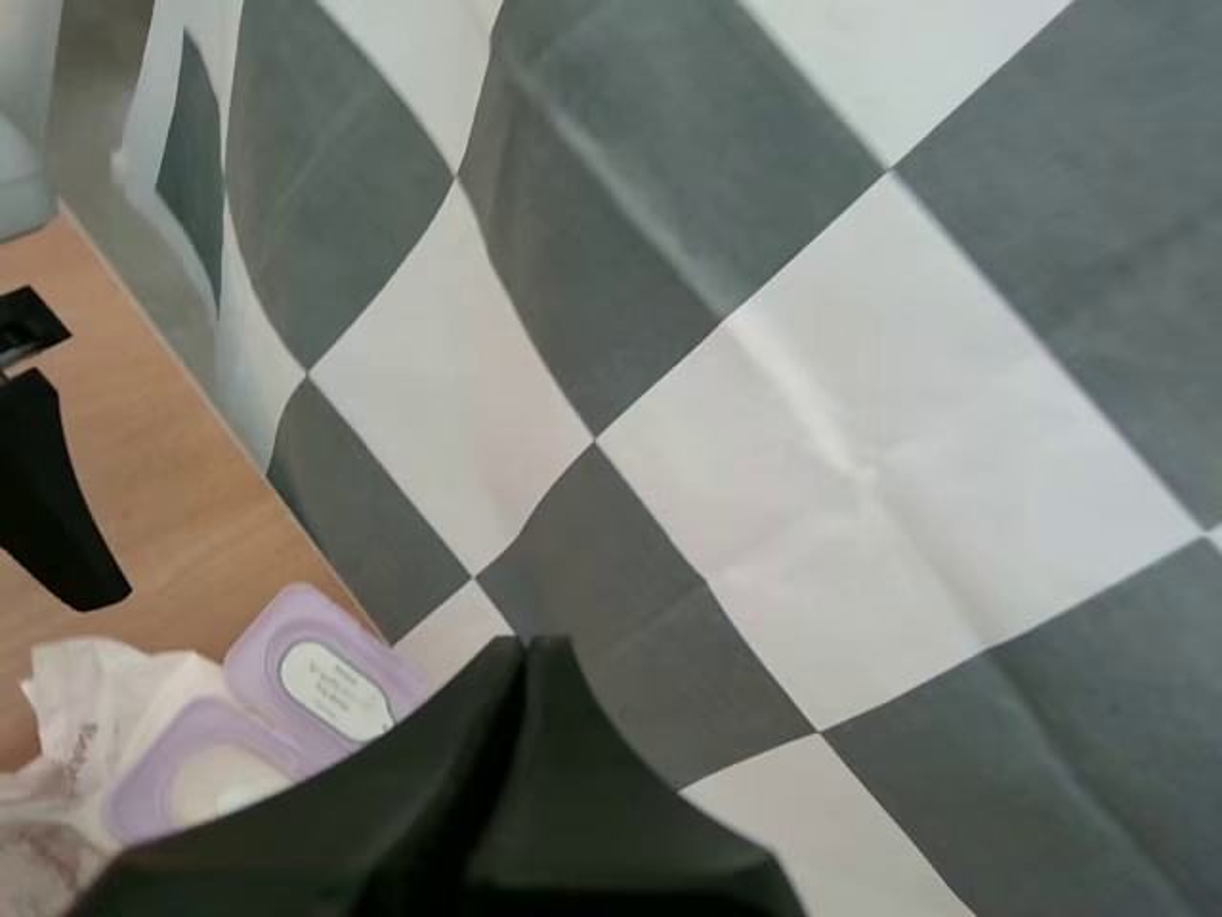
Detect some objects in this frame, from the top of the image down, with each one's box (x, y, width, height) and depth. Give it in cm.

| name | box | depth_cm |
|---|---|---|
| checkered cloth | [122, 0, 1100, 917] | 27.3 |
| purple wet wipes container | [223, 585, 207, 179] | 35.2 |
| white plastic bag | [0, 638, 231, 279] | 31.2 |
| purple wet wipes container | [107, 699, 218, 145] | 31.4 |

